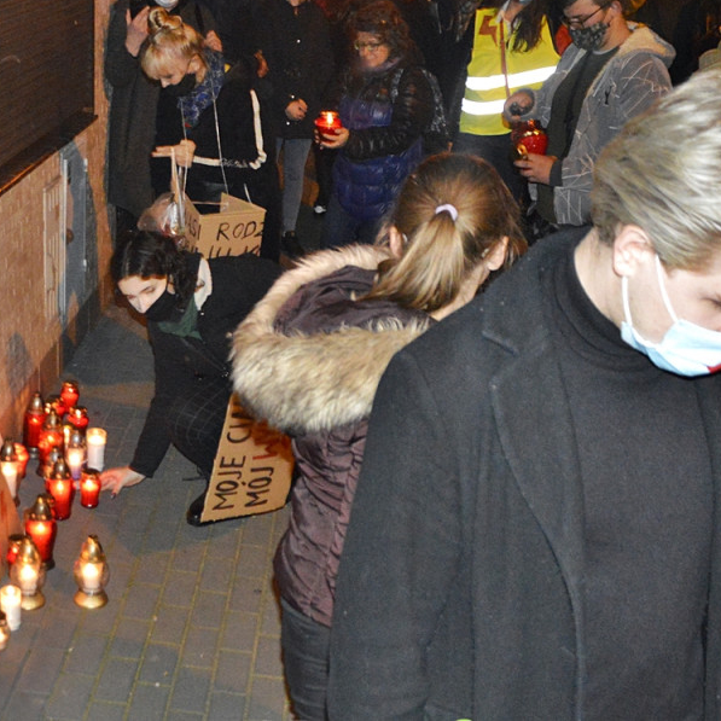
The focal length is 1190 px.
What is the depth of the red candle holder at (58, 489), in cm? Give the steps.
Edge pixels: (53, 464), (70, 516)
True size ~ 24.8 cm
Apparent size = sqrt((70 - 53)**2 + (516 - 464)**2) = 55 px
Distance = focal length * true size / apparent size = 1190 * 24.8 / 55 = 536.6 cm
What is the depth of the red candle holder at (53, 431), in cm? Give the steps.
Edge pixels: (53, 412), (41, 454)
True size ~ 21.1 cm
Apparent size = sqrt((53 - 41)**2 + (454 - 412)**2) = 44 px
Distance = focal length * true size / apparent size = 1190 * 21.1 / 44 = 570.7 cm
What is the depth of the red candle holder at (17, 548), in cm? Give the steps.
Edge pixels: (23, 533), (8, 570)
True size ~ 16.2 cm
Apparent size = sqrt((23 - 8)**2 + (570 - 533)**2) = 40 px
Distance = focal length * true size / apparent size = 1190 * 16.2 / 40 = 481.9 cm
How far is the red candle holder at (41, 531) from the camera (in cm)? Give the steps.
Edge pixels: (45, 495), (45, 567)
True size ~ 30.1 cm
Apparent size = 567 - 495 = 72 px
Distance = focal length * true size / apparent size = 1190 * 30.1 / 72 = 497.5 cm
